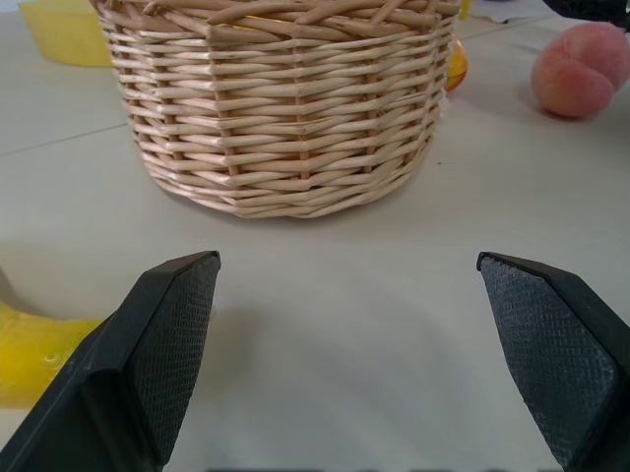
From the lens, the basket located at (285, 109) is about 15.7 cm away.
In this image, the depth of the surface at (338, 398) is roughly 13.5 cm.
A string stretched from the surface at (410, 29) to the basket located at (285, 109) would measure 6.4 cm.
The distance of the surface at (290, 379) from the surface at (588, 99) is about 30.7 cm.
The camera's distance to the surface at (519, 115) is greater than its distance to the surface at (344, 405) by 18.6 cm.
The estimated depth of the surface at (290, 379) from the camera is 14.0 cm.
The image puts the surface at (410, 29) at a depth of 16.4 cm.
